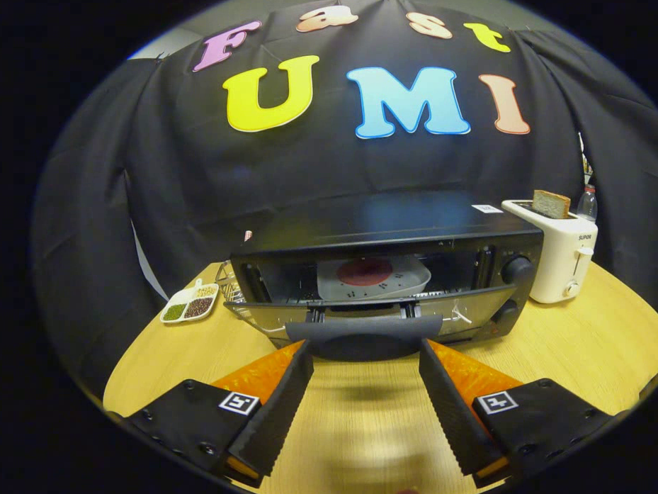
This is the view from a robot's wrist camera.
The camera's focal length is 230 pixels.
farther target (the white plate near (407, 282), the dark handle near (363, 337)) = white plate
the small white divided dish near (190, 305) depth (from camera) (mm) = 438
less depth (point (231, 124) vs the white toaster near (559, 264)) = white toaster near (559, 264)
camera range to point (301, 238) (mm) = 213
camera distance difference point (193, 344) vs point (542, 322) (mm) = 119
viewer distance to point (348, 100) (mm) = 583
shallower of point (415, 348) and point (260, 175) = point (415, 348)
